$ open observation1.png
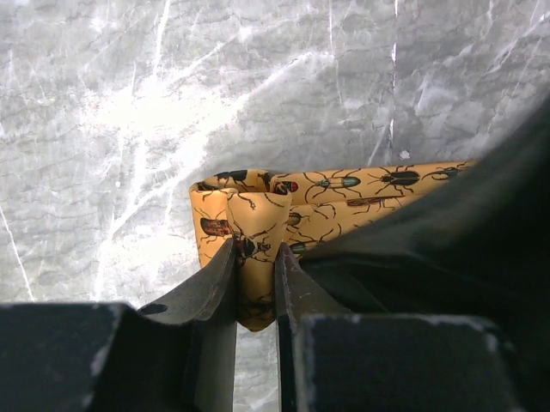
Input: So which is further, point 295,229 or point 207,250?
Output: point 295,229
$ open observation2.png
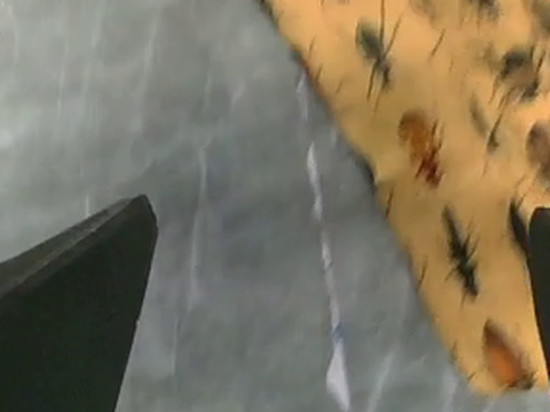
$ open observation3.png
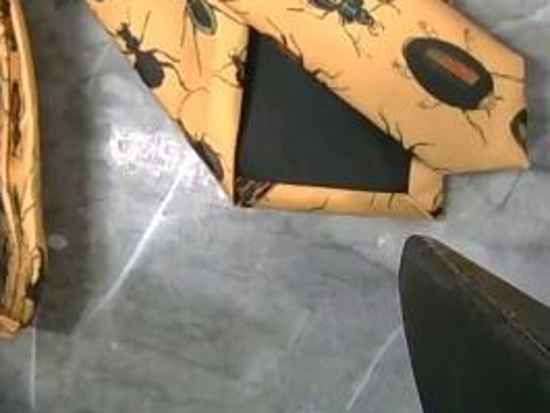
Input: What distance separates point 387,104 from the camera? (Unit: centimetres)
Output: roughly 20.0 centimetres
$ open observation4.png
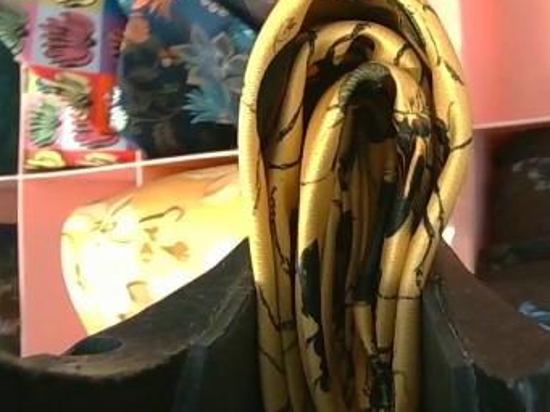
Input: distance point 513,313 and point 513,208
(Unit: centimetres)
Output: roughly 7.9 centimetres
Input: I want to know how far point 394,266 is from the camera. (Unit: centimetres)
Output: roughly 9.6 centimetres
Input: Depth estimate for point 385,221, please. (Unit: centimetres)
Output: roughly 10.1 centimetres
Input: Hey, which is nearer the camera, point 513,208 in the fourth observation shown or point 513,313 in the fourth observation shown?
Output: point 513,313 in the fourth observation shown
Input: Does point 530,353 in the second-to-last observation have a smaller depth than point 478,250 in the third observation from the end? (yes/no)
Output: yes
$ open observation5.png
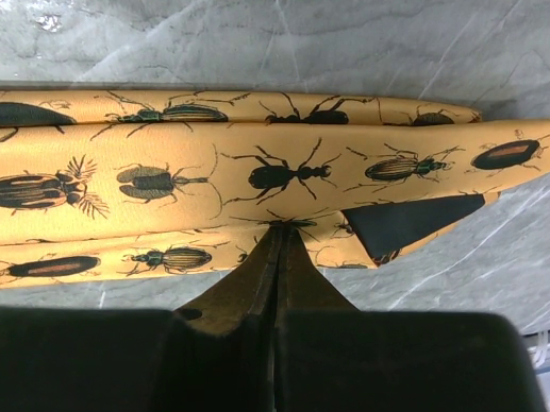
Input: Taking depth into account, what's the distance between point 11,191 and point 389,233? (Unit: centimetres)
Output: roughly 11.2 centimetres
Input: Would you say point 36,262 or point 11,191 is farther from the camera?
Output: point 36,262
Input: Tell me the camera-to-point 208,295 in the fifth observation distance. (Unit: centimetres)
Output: roughly 8.9 centimetres
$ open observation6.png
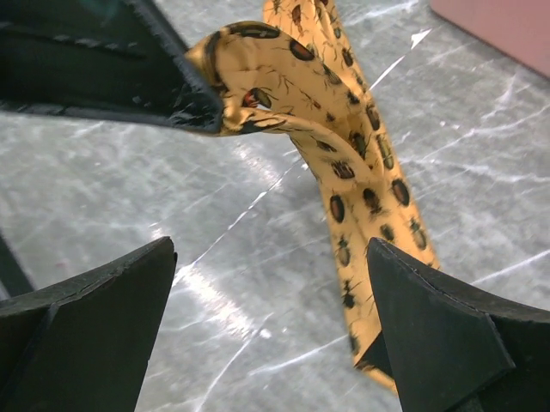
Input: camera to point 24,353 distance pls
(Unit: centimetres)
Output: roughly 6.4 centimetres
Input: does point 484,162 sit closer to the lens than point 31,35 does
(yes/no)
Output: no
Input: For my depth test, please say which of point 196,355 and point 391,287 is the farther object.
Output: point 196,355
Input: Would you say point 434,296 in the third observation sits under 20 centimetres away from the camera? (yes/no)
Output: yes
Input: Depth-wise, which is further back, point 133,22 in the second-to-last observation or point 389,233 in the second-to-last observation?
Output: point 389,233 in the second-to-last observation
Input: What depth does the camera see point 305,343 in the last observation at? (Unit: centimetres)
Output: roughly 25.7 centimetres
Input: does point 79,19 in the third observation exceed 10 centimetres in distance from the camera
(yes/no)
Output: yes
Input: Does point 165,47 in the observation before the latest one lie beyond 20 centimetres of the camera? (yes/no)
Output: no
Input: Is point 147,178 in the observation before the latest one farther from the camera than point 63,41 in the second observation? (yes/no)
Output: no
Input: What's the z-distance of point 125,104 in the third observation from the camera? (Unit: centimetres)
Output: roughly 24.3 centimetres
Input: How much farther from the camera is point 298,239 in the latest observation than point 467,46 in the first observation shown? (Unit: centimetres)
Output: 9.4 centimetres
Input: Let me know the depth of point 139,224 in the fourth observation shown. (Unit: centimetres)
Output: roughly 19.5 centimetres
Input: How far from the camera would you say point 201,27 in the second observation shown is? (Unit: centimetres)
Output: roughly 21.6 centimetres
